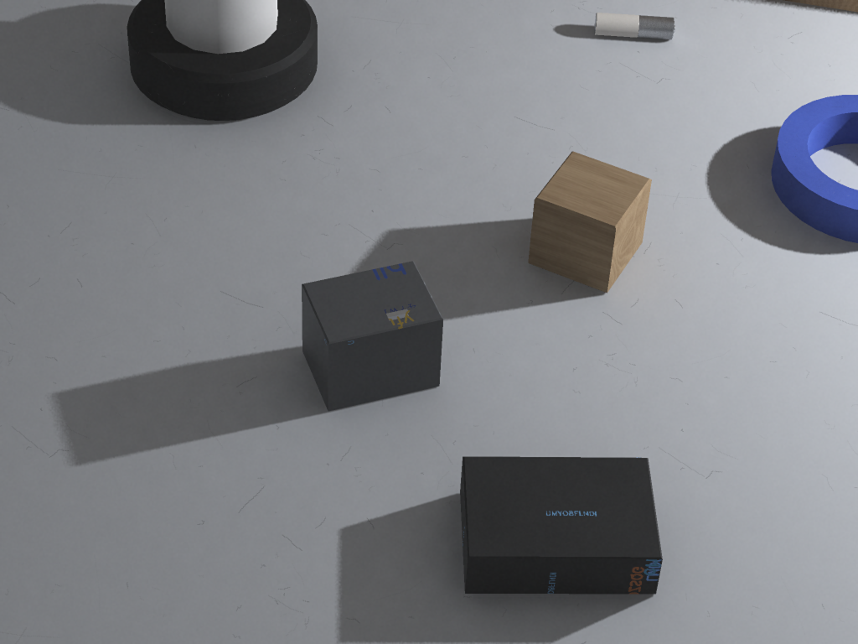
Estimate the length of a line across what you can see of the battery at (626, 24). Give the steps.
Real span ~ 5.1 cm
Edge pixels: (595, 23), (675, 28)
Span in pixels = sqrt((675 - 595)**2 + (28 - 23)**2) = 80 px
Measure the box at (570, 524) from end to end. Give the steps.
Real span ~ 9.2 cm
Edge pixels: (461, 524), (657, 525)
Span in pixels = sqrt((657 - 461)**2 + (525 - 524)**2) = 196 px
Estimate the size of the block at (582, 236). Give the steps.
Real span ~ 6.7 cm
Edge pixels: (568, 278), (608, 164)
Span in pixels = sqrt((608 - 568)**2 + (278 - 164)**2) = 121 px
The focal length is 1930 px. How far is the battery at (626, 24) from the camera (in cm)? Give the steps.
Depth = focal length * real span / span in pixels = 1930 * 5.1 / 80 = 123.0 cm
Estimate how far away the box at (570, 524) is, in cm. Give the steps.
Depth = focal length * real span / span in pixels = 1930 * 9.2 / 196 = 90.6 cm
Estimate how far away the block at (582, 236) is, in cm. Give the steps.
Depth = focal length * real span / span in pixels = 1930 * 6.7 / 121 = 106.9 cm
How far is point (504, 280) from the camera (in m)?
1.075
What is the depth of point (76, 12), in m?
1.244
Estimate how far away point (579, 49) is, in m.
1.235
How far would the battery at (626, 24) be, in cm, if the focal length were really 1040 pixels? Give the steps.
Depth = focal length * real span / span in pixels = 1040 * 5.1 / 80 = 66.3 cm
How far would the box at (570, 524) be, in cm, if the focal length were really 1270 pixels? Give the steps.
Depth = focal length * real span / span in pixels = 1270 * 9.2 / 196 = 59.6 cm
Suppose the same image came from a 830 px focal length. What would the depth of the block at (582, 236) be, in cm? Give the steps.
Depth = focal length * real span / span in pixels = 830 * 6.7 / 121 = 46.0 cm
